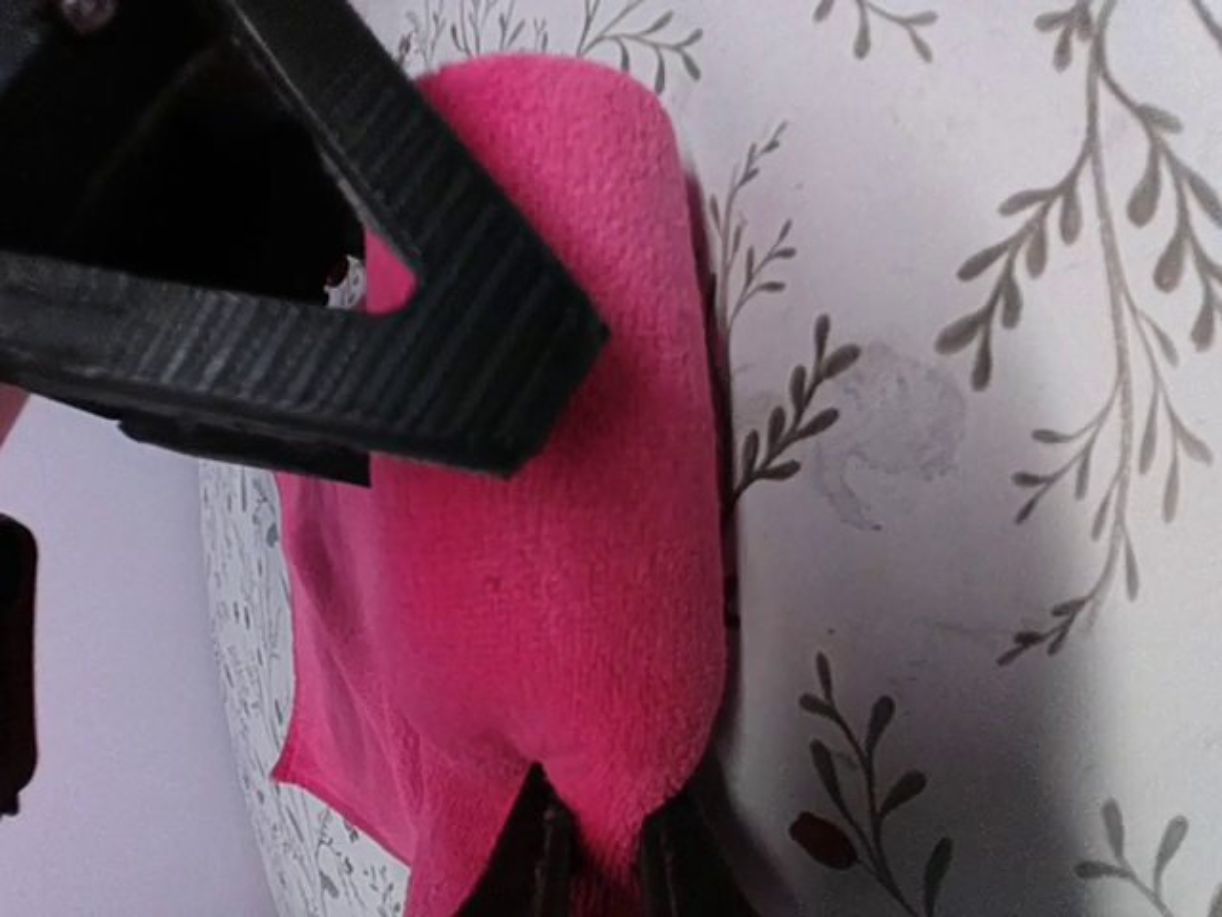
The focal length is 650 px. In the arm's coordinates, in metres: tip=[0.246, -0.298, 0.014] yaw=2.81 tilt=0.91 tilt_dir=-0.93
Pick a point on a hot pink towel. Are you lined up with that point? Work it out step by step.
Hot pink towel: pixel (493, 625)
Going straight down, the gripper lands at: (661, 755)
Gap right in the image ≈ 0.008 m, after correcting for the viewing angle (in raw pixels, the point is left of the landing spot)
Gap up in the image ≈ 0.032 m
Image right, in the arm's axes = (cos(yaw), sin(yaw)) = (cos(2.81), sin(2.81)) = (-0.946, 0.326)
Image up, in the arm's axes = (-sin(yaw), cos(yaw)) = (-0.326, -0.946)
Move = gap right × image right + gap up × image up = 0.008 × (-0.946, 0.326) + 0.032 × (-0.326, -0.946) = (-0.018, -0.028) m
New position = tip + move = (0.246, -0.298) + (-0.018, -0.028) = (0.228, -0.326) m
Distance to move = √((-0.018)² + (-0.028)²) = 0.033 m
Lined up (within 0.02 m)? 0.033 ≥ 0.02, so no
